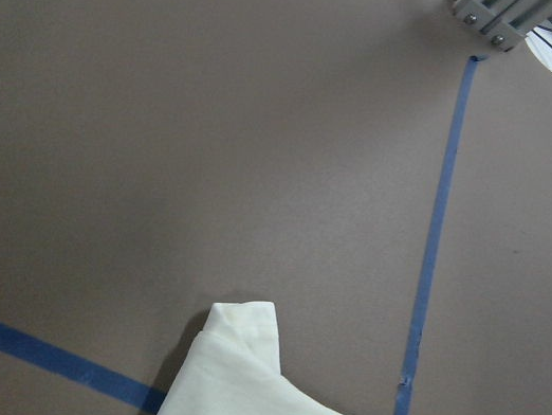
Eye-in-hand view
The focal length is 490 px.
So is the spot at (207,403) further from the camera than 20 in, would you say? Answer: No
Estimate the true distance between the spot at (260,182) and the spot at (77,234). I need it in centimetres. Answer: 10.5 cm
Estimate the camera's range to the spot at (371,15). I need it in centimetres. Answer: 38.9 cm
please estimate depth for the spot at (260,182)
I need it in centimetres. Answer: 29.5 cm
